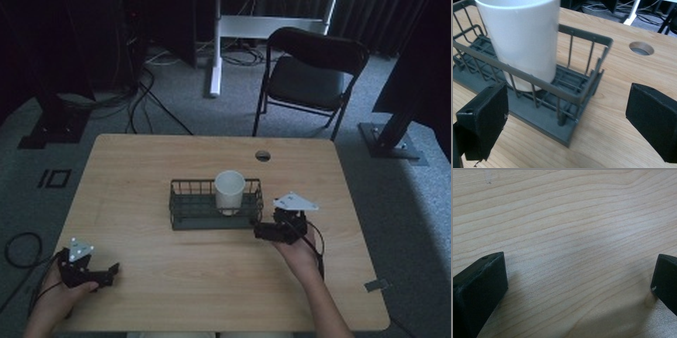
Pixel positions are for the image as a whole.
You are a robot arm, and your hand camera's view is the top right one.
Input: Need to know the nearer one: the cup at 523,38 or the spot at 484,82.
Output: cup at 523,38
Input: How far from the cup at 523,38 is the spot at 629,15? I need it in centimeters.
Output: 176.4
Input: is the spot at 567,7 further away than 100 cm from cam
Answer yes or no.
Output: Yes
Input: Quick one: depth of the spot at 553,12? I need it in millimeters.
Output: 126
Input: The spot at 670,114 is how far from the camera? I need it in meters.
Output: 0.069
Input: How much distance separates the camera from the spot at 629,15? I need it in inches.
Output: 63.2
